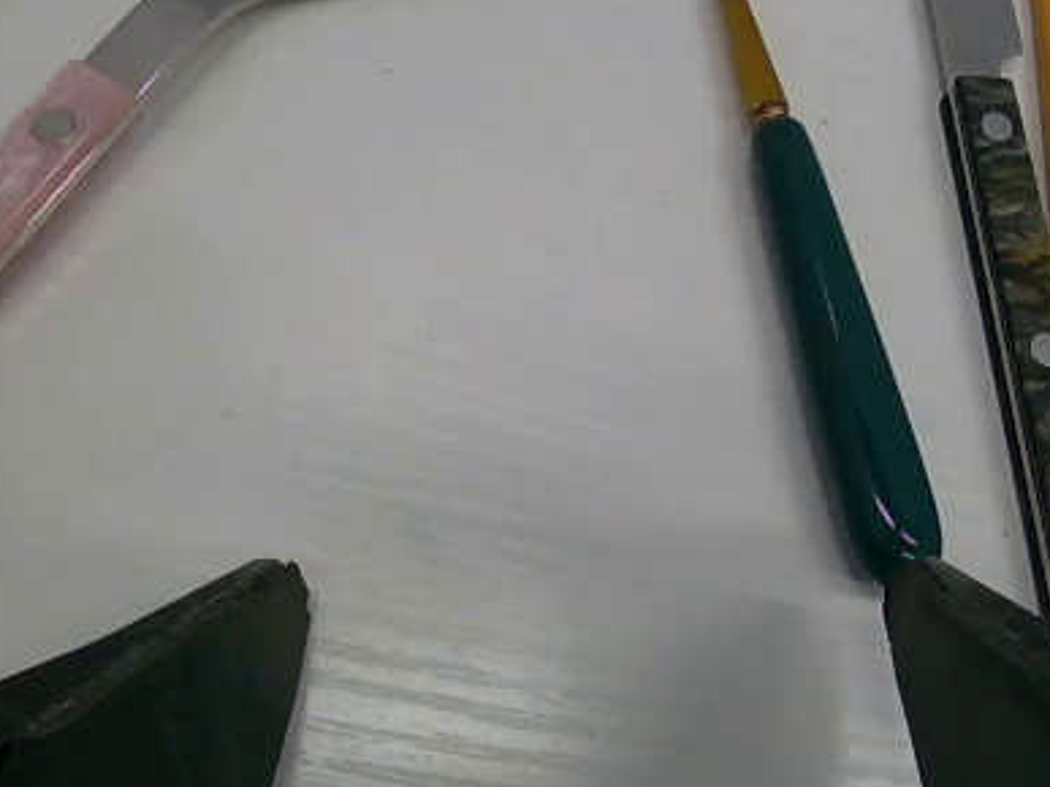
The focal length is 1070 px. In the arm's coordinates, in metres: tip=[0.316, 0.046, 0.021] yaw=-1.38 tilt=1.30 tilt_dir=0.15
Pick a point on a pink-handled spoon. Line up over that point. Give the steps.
Pink-handled spoon: pixel (36, 207)
Spot straight below the gripper: (588, 608)
Error right in the picture ~ -0.088 m
Error up in the picture ~ 0.057 m
Picture right, in the arm's axes = (cos(yaw), sin(yaw)) = (cos(-1.38), sin(-1.38)) = (0.190, -0.982)
Picture up, in the arm's axes = (-sin(yaw), cos(yaw)) = (0.982, 0.190)
Move = error right * picture right + error up * picture up = -0.088 * (0.190, -0.982) + 0.057 * (0.982, 0.190) = (0.039, 0.097) m
New position = tip + move = (0.316, 0.046) + (0.039, 0.097) = (0.355, 0.143) m
Length of the move = sqrt(0.039**2 + 0.097**2) = 0.105 m
Lined up already (within 0.02 m)? 0.105 >= 0.02, so no
